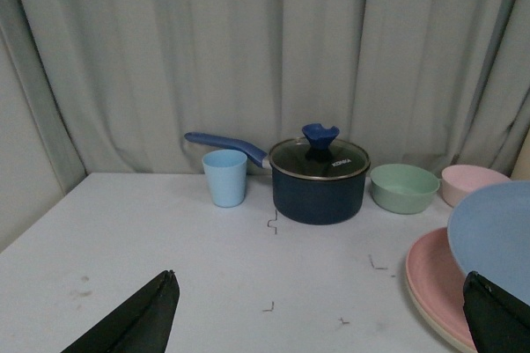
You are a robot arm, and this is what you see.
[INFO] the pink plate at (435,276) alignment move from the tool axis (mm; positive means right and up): [+189, -240]
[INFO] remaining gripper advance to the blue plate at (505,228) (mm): 267
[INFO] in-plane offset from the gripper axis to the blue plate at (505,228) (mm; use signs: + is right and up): [+261, -169]
